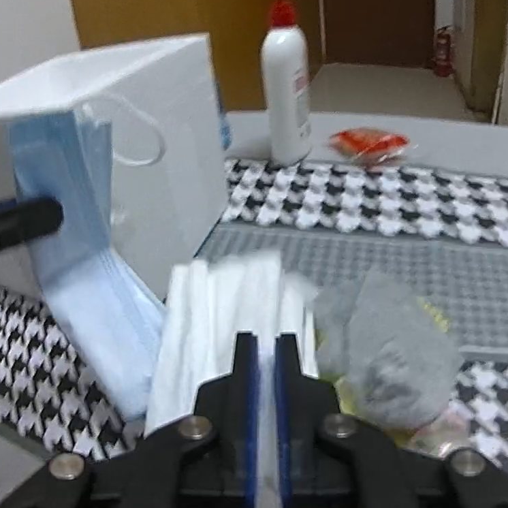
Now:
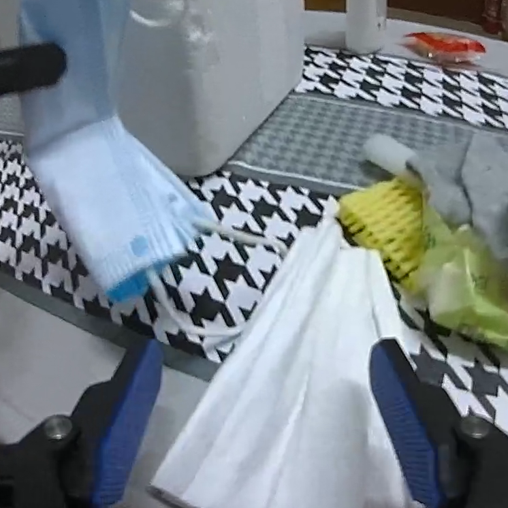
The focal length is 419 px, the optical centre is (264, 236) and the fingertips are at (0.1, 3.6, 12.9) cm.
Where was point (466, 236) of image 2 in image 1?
[342, 389]
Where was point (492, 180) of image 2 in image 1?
[375, 326]
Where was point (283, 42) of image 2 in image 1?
[200, 185]
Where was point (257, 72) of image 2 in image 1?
[176, 224]
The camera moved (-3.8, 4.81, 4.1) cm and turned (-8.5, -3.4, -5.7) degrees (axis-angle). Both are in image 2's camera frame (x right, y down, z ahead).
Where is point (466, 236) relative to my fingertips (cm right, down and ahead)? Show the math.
In image 1: (342, 389)
Lens distortion: too large to triangulate
Depth by eye ~ 15.0 cm
Right of the camera ~ 7.9 cm
Down from the camera ~ 0.0 cm
From the fingertips = (right, down, depth) - fingertips = (7.9, 0.0, 15.0) - (0.1, 3.6, 12.9) = (7.8, -3.6, 2.1) cm
Between the fingers? no
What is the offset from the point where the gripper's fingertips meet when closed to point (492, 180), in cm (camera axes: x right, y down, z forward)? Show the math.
In image 1: (375, 326)
Lens distortion: too large to triangulate
Depth by eye ~ 16.8 cm
Right of the camera ~ 10.3 cm
Down from the camera ~ -2.6 cm
From the fingertips = (right, down, depth) - fingertips = (10.3, -2.6, 16.8) - (0.1, 3.6, 12.9) = (10.2, -6.2, 3.9) cm
Between the fingers? no
